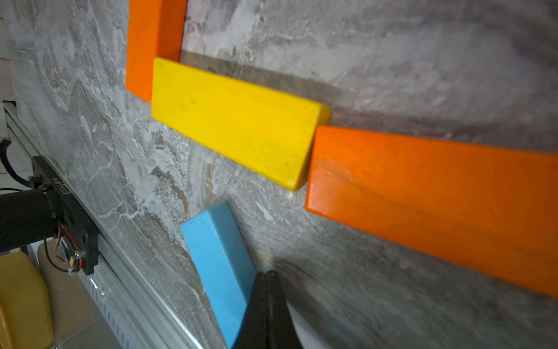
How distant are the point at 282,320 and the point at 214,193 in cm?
6.9

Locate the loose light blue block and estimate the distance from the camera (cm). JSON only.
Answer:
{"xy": [218, 265], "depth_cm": 9.3}

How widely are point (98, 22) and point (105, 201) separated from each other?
145 mm

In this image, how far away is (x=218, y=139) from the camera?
3.30 inches

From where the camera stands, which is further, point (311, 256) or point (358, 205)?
point (311, 256)

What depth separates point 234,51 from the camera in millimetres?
91

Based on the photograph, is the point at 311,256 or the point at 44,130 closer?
the point at 311,256

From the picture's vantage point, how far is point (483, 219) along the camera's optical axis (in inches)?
1.84

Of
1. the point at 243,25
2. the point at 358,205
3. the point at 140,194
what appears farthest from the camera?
the point at 140,194

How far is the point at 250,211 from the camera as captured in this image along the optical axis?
0.330 ft

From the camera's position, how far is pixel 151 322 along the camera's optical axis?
0.182 metres

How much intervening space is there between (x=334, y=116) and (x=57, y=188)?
33.2 centimetres

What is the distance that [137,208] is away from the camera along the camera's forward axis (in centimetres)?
16.2

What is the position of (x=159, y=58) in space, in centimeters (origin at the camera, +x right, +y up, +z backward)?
(-5.3, 5.2, -9.6)

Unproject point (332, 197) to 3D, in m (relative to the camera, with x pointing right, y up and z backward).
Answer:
(0.021, -0.008, -0.064)

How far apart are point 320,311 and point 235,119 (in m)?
0.087

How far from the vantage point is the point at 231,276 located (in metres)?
0.090

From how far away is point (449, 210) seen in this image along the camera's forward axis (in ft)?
0.163
